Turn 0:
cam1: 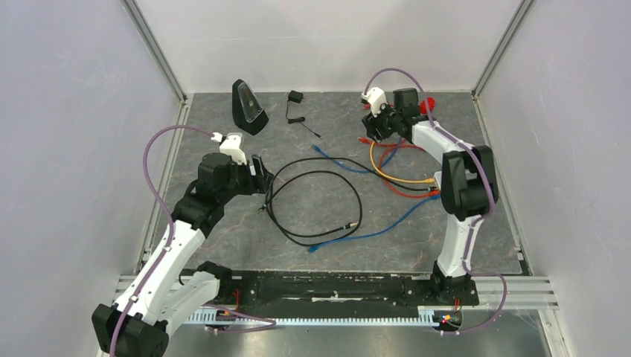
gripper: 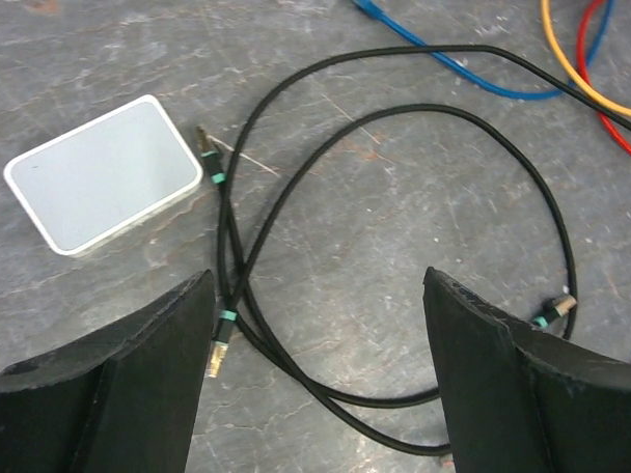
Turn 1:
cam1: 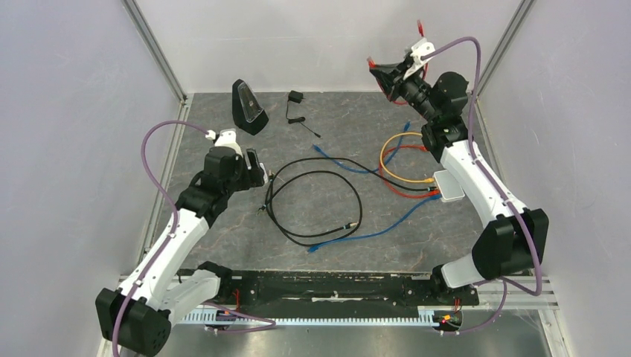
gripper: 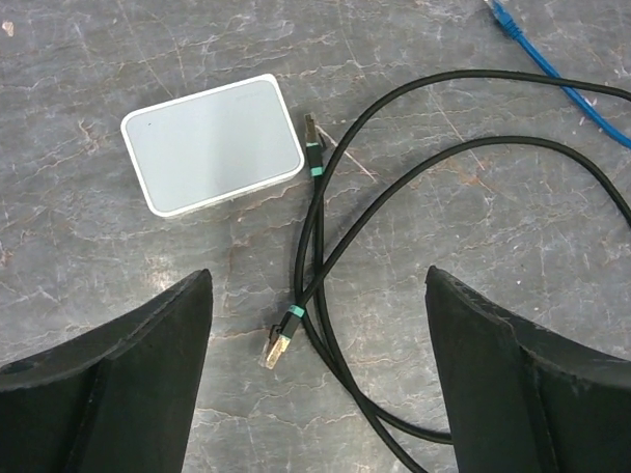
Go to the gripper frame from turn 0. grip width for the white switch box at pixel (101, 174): 0.072 m
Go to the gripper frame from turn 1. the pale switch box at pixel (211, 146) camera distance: 0.287 m
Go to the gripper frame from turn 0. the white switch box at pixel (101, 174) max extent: 0.104 m
